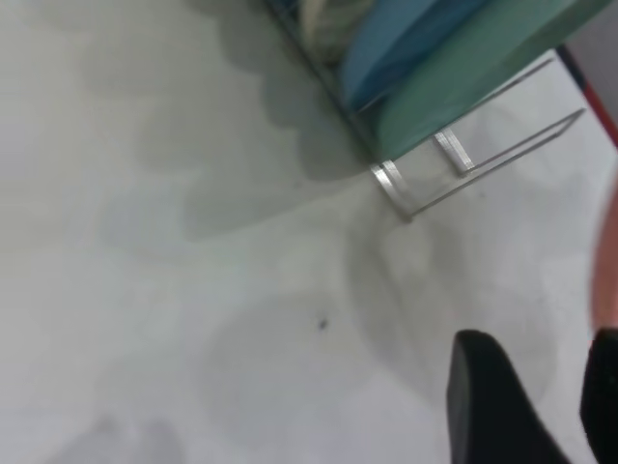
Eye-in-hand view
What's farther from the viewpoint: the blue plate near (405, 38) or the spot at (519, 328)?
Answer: I think the spot at (519, 328).
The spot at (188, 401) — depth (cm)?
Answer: Approximately 24.1 centimetres.
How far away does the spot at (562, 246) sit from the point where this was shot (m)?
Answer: 0.500 metres from the camera.
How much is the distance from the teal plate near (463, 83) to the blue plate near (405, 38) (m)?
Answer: About 0.035 metres, straight-line.
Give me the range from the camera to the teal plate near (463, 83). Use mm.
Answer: The depth is 269 millimetres.
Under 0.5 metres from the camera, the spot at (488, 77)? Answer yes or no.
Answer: Yes
